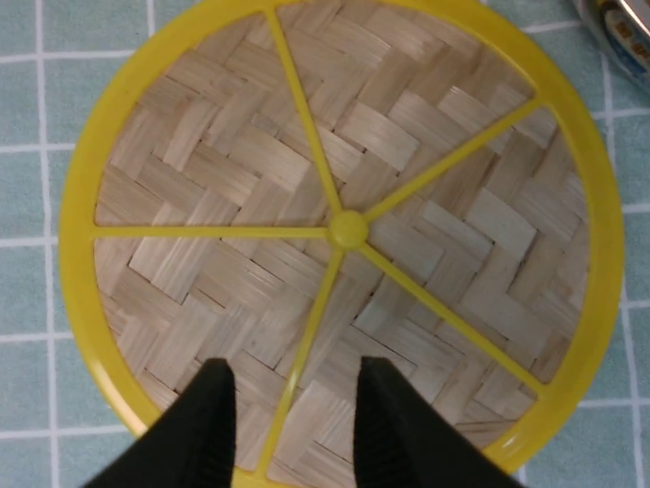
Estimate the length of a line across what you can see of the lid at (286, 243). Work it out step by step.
True span ≈ 21.2 cm
Opposite edges: (60, 243), (620, 243)
Span in the image = 620 − 60 = 560 px
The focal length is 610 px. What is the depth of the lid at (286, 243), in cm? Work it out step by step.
Depth = focal length × true span ÷ span in the image = 610 × 21.2 ÷ 560 = 23.1 cm
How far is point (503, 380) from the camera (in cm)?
22.5
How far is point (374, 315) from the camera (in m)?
0.217
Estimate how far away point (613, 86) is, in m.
0.249
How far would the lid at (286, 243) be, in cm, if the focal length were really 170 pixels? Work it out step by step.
Depth = focal length × true span ÷ span in the image = 170 × 21.2 ÷ 560 = 6.4 cm
